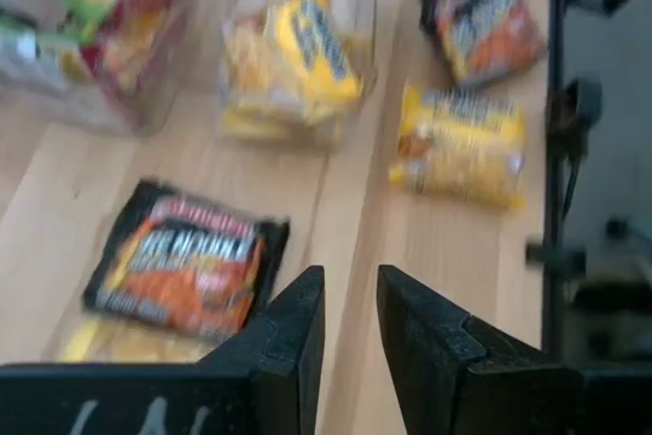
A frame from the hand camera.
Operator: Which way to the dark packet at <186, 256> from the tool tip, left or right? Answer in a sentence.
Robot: The dark packet at <186, 256> is positioned to the gripper's left.
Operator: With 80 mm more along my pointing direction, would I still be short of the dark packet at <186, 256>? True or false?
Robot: true
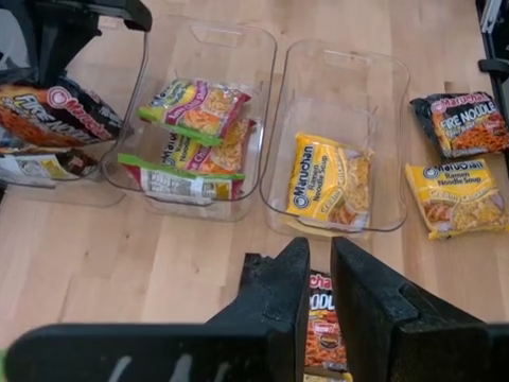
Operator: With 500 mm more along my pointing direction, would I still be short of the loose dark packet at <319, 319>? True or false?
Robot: false
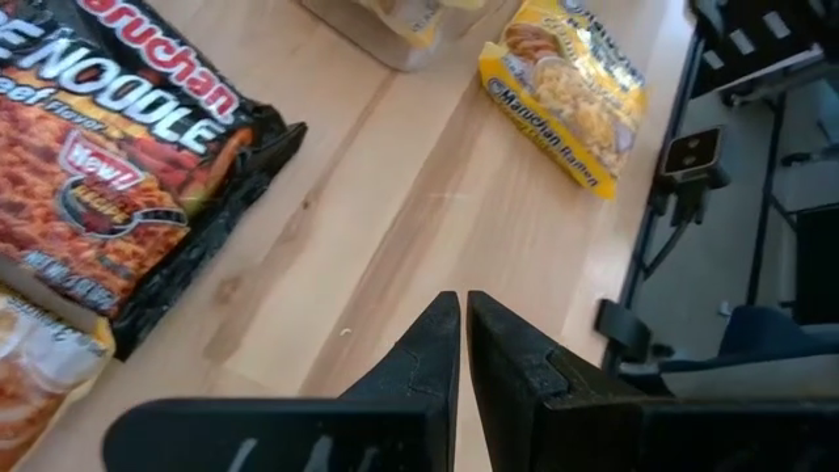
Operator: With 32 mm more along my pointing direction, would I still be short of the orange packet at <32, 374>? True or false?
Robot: false
